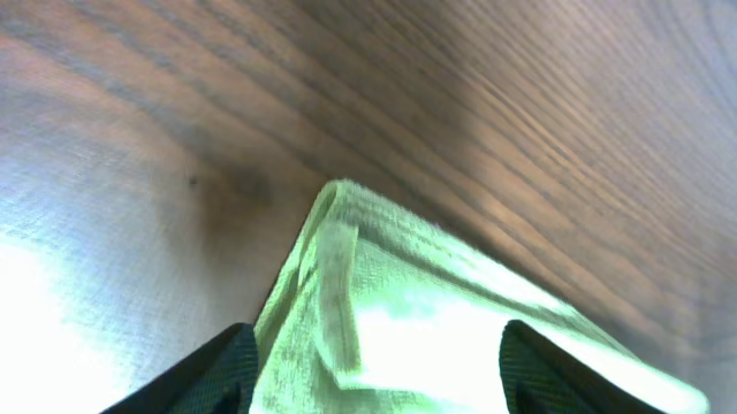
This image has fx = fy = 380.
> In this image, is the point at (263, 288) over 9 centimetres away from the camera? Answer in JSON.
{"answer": true}
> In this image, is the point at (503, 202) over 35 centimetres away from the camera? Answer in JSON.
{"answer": false}
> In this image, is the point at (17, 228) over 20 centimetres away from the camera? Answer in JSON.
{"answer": false}
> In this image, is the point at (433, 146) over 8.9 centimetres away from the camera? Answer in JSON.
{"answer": true}
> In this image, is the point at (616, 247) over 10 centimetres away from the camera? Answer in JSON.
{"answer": true}
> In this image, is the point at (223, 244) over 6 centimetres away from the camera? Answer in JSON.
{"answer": true}
